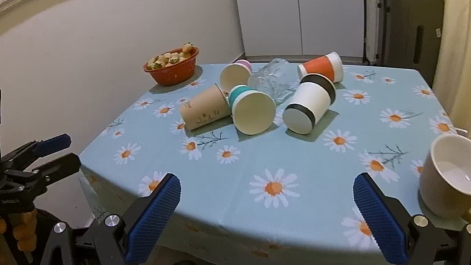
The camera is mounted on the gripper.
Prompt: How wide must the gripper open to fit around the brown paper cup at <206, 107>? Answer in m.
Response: Approx. 0.058 meters

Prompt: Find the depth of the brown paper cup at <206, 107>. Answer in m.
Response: Approx. 0.382 meters

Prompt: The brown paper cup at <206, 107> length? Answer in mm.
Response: Approx. 87 millimeters

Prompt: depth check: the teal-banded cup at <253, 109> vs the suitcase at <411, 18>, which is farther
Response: The suitcase

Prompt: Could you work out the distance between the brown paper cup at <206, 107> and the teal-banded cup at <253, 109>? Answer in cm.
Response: Approx. 9.2 centimeters

